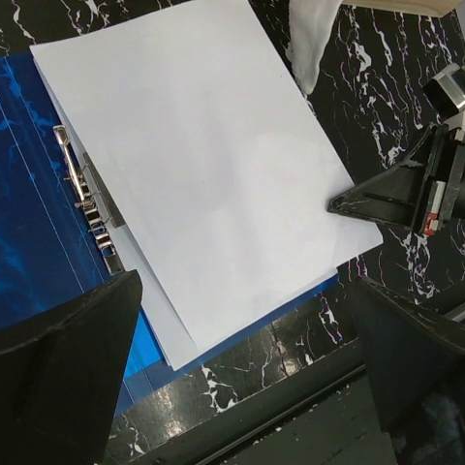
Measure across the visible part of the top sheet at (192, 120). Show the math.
Physical size ~ 32.2 cm
Opposite edges: (136, 19), (293, 298)
Apparent size = sqrt((293 - 136)**2 + (298 - 19)**2) = 320 px
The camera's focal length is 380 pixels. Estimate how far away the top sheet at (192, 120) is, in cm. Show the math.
Depth = focal length * physical size / apparent size = 380 * 32.2 / 320 = 38.2 cm
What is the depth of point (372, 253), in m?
0.483
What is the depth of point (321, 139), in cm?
40.6
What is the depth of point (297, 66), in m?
0.432
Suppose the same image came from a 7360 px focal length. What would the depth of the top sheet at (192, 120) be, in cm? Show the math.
Depth = focal length * physical size / apparent size = 7360 * 32.2 / 320 = 740.6 cm
